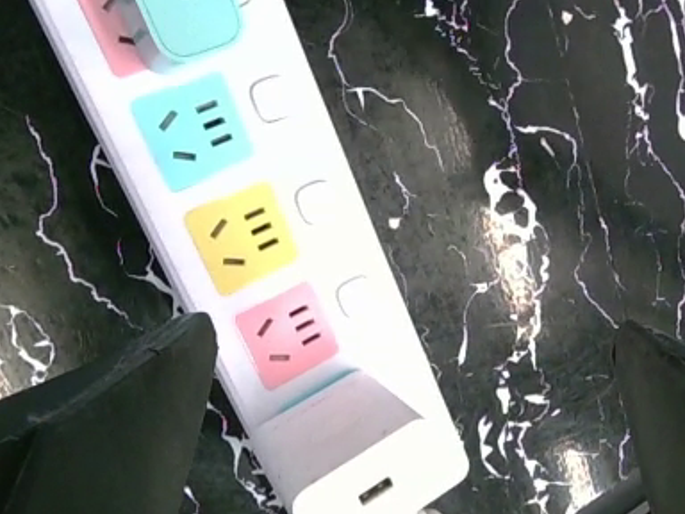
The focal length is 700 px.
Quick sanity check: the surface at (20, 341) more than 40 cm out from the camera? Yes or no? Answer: no
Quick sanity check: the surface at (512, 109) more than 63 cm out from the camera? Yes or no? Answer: no
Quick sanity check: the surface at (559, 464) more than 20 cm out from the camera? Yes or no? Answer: yes
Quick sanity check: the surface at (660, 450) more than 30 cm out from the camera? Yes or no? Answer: no
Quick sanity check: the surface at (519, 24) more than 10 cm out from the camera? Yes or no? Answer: yes
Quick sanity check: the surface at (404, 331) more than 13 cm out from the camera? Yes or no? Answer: yes
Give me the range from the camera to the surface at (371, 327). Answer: Approximately 28.7 cm.
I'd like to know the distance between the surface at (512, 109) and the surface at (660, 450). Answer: I'd say 24.1 cm.
